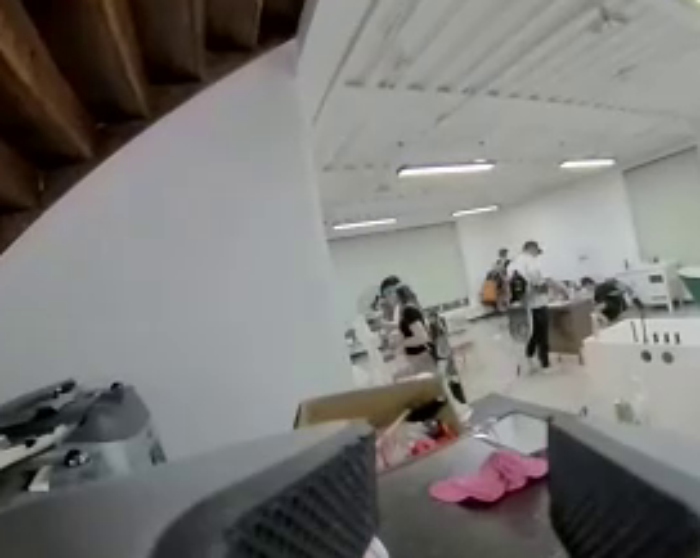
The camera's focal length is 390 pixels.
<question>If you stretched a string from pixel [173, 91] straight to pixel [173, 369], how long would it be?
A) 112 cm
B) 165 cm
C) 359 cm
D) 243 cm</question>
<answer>A)</answer>
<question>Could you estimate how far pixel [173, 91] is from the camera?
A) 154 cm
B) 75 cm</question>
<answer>A)</answer>
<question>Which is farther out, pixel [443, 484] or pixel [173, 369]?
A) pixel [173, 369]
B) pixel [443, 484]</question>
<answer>A)</answer>
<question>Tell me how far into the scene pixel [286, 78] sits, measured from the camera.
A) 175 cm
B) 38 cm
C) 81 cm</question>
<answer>A)</answer>
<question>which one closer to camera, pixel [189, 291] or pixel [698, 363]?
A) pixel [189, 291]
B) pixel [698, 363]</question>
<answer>A)</answer>
